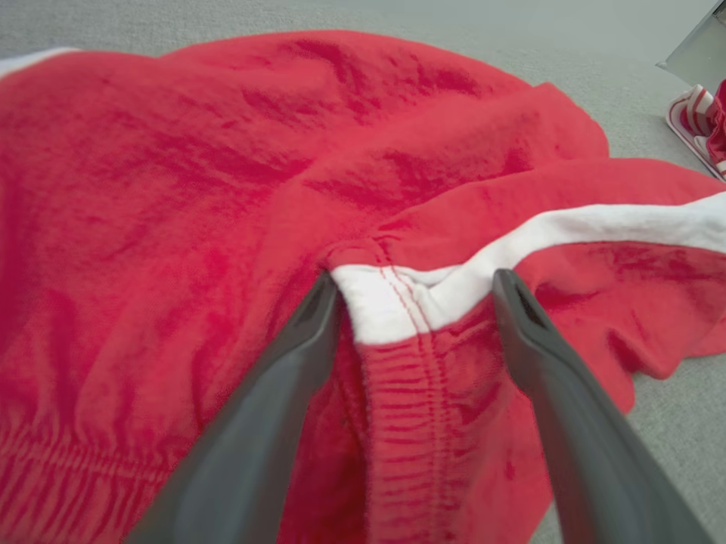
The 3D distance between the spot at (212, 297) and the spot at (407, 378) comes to 2.5 inches.
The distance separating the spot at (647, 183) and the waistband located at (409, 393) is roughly 5.1 inches.
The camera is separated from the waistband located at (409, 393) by 3.4 inches.
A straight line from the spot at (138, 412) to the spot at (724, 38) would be 164.8 inches long.
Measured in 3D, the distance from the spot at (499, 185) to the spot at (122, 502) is 5.3 inches.
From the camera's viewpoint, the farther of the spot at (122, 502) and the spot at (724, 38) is the spot at (724, 38).
